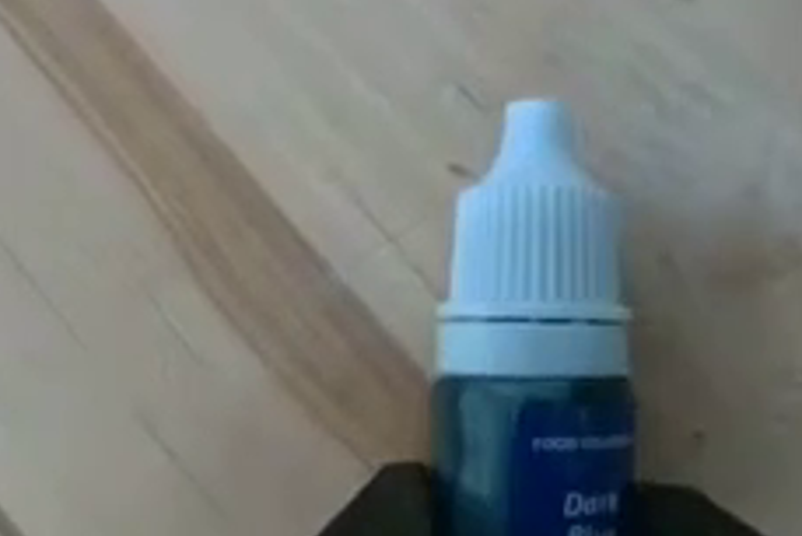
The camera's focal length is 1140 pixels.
If the camera had to face the white cap at (537, 317) squarely, which way would it rotate, right or left? Format: JSON
=> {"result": "right"}
Suppose the picture is shown in a mirror. Does the white cap at (537, 317) then appear on the right? Format: JSON
=> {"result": "no"}
